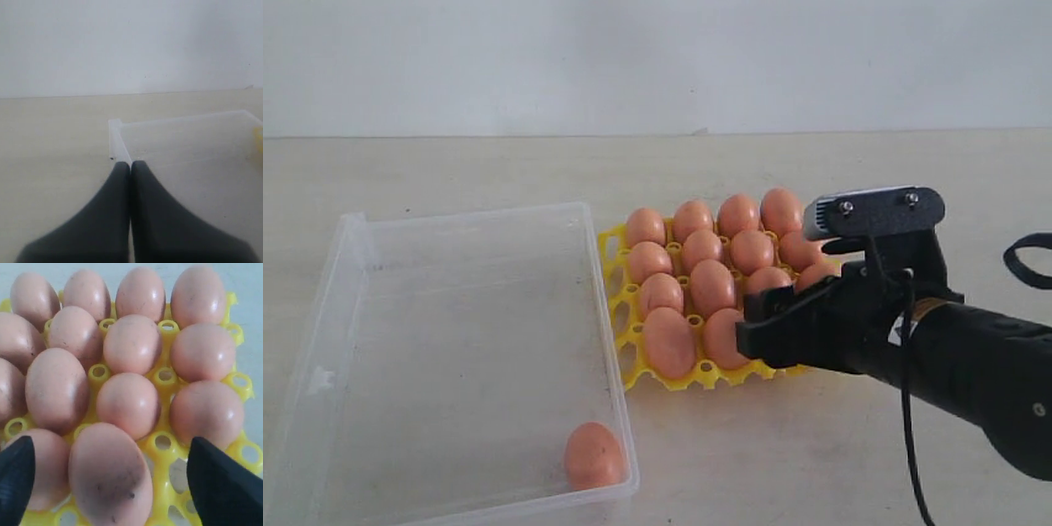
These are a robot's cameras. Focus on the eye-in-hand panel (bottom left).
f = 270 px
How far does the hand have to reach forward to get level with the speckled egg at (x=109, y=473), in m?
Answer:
0.006 m.
